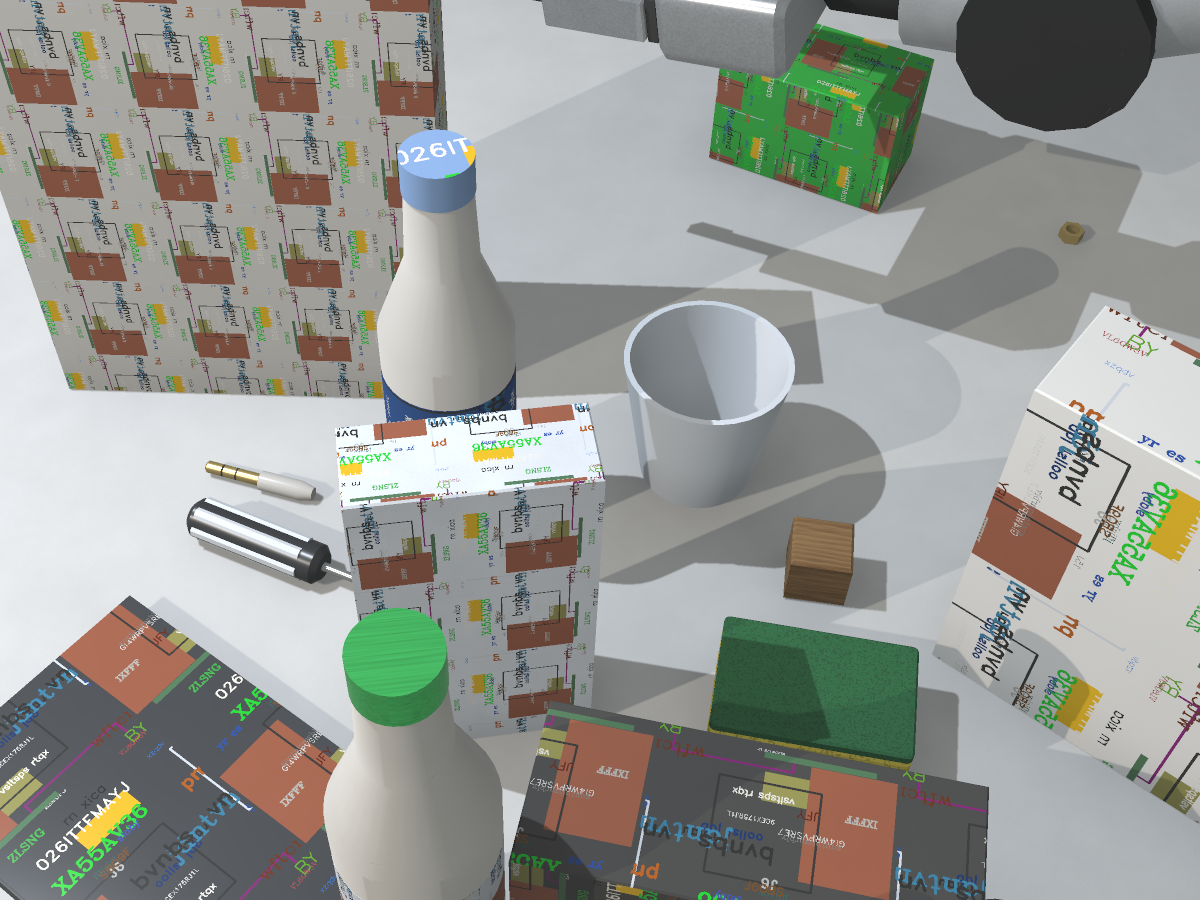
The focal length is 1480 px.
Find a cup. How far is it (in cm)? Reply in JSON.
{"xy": [704, 383], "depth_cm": 77.4}
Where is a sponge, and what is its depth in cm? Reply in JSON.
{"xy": [816, 692], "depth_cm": 65.2}
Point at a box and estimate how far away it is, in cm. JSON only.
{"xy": [484, 550], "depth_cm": 56.1}
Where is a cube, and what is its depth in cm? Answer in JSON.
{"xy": [819, 560], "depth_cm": 70.3}
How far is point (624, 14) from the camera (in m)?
0.688
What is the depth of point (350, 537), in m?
0.541
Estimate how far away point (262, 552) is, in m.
0.710
